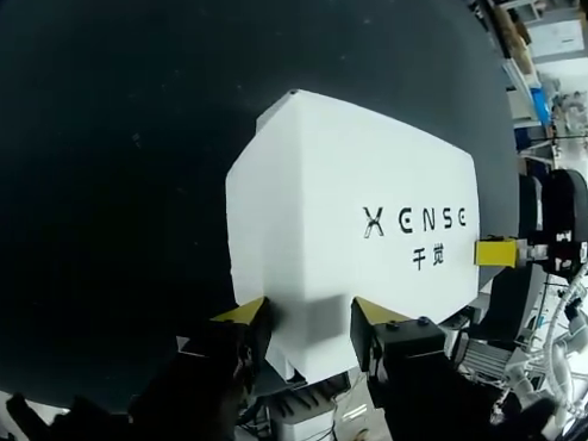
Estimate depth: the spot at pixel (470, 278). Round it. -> 19 cm
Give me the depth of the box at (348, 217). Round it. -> 11 cm
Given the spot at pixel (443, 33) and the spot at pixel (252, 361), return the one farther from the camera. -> the spot at pixel (443, 33)
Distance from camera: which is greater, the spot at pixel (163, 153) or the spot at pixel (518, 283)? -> the spot at pixel (518, 283)
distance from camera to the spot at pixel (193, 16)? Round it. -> 11 cm
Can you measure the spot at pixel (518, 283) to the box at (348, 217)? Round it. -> 112 cm
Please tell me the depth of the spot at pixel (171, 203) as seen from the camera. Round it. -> 12 cm
